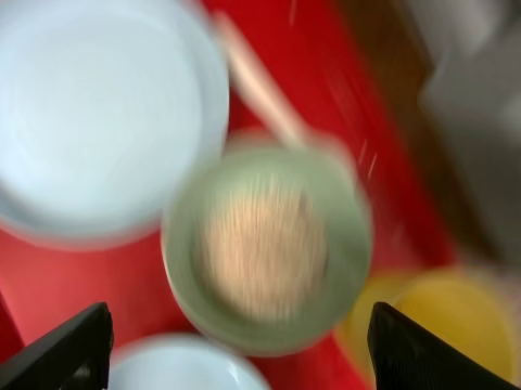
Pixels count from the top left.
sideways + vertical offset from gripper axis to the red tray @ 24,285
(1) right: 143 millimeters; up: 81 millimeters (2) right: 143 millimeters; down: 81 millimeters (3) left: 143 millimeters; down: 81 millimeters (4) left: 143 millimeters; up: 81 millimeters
(3) left: 143 millimeters; down: 81 millimeters

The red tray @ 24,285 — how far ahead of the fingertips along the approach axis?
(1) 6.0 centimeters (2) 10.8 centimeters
(2) 10.8 centimeters

